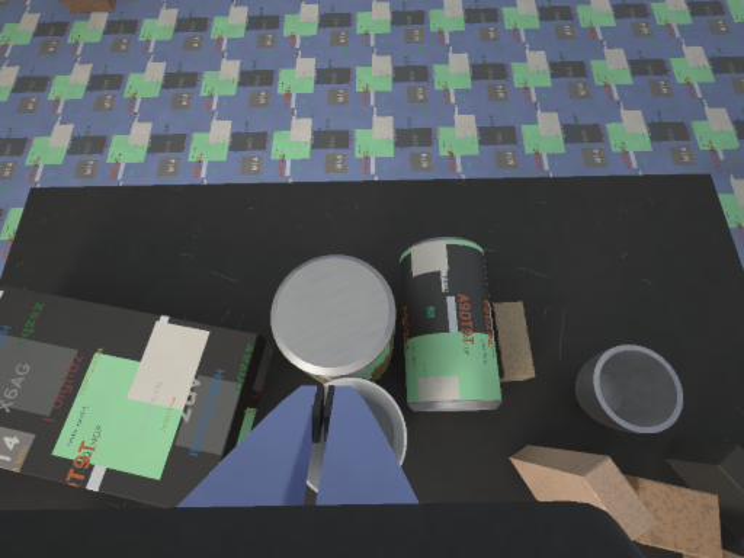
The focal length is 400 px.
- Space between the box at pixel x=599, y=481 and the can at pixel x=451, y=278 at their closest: 3.7 cm
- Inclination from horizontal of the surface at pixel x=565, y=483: 90 deg
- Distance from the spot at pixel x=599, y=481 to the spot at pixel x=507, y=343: 12.2 cm
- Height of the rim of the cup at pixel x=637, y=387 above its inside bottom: 4.9 cm
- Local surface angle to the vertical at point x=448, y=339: 80 deg
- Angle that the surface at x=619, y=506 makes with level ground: 0 deg
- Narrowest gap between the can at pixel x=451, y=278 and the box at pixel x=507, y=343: 0.5 cm
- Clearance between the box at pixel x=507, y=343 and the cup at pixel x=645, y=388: 3.2 cm
